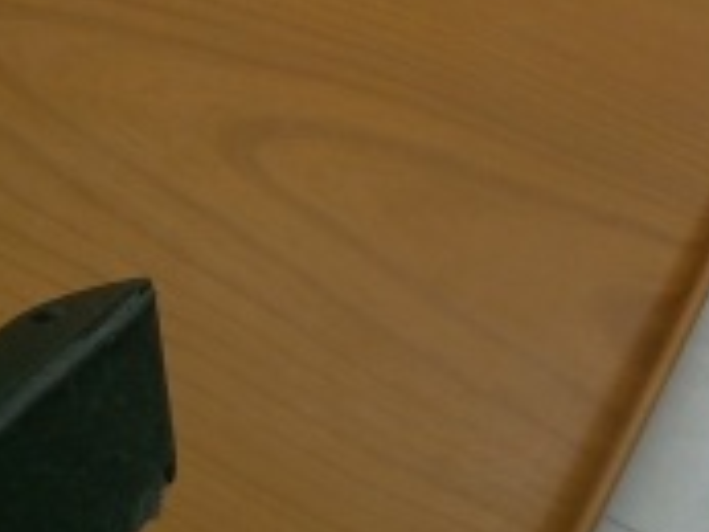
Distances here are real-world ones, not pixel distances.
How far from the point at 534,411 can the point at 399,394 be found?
0.090 feet

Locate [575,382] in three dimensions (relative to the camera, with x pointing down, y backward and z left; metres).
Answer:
(0.024, -0.175, -0.045)

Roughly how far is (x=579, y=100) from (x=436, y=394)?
81 millimetres

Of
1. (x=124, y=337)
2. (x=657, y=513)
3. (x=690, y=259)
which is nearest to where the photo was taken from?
(x=124, y=337)

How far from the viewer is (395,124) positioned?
213mm

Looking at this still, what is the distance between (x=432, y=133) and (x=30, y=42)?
0.108 m

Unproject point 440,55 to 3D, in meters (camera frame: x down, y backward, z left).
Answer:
(-0.053, -0.221, -0.022)

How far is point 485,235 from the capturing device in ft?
0.639

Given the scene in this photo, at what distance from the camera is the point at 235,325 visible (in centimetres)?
19.5

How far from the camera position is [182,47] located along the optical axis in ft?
0.772

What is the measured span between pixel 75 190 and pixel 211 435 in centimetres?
7.1

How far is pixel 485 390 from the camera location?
17.8 centimetres

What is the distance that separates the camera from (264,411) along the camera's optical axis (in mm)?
185

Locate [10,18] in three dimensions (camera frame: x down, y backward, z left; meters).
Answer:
(-0.064, -0.250, 0.087)

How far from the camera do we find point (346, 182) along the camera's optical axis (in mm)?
207

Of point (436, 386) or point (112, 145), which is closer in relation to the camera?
point (436, 386)

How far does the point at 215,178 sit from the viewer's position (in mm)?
214

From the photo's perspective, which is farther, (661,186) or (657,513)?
(661,186)

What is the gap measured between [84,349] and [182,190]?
138mm

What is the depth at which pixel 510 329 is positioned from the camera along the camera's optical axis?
0.183m

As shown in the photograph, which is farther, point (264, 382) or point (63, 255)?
point (63, 255)

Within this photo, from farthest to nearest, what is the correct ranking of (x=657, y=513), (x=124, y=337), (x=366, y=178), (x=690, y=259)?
(x=366, y=178), (x=690, y=259), (x=657, y=513), (x=124, y=337)

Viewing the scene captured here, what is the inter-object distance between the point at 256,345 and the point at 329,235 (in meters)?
0.029
